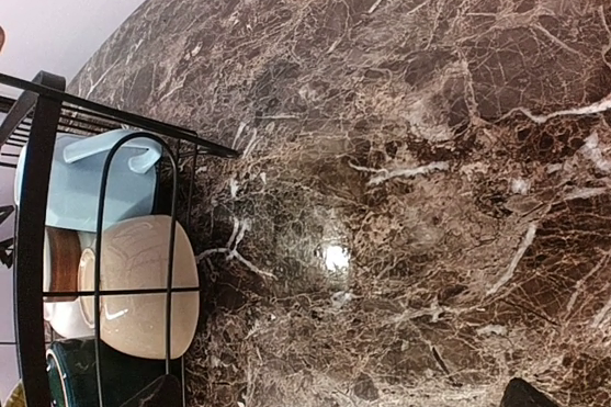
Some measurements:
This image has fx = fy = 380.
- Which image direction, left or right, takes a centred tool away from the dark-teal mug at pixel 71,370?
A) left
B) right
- B
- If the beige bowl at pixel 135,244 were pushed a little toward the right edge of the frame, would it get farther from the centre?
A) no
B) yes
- A
